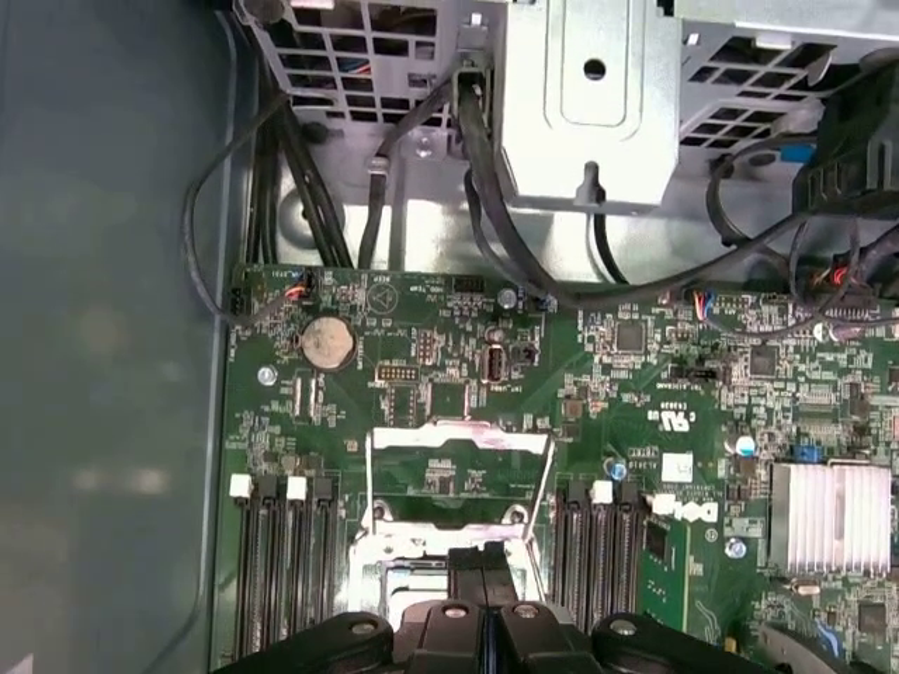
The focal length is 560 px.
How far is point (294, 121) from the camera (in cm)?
22.7
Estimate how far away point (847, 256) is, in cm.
22.7
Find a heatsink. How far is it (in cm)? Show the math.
Pixel: (829, 509)
Edge pixels: (829, 571), (831, 464)
Size in the image = √((831 − 829)² + (571 − 464)²) = 107 px
Actual size ≈ 4.3 cm
Depth = focal length × actual size ÷ size in the image = 560 × 4.3 ÷ 107 = 22.5 cm
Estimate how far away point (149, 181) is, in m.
0.16
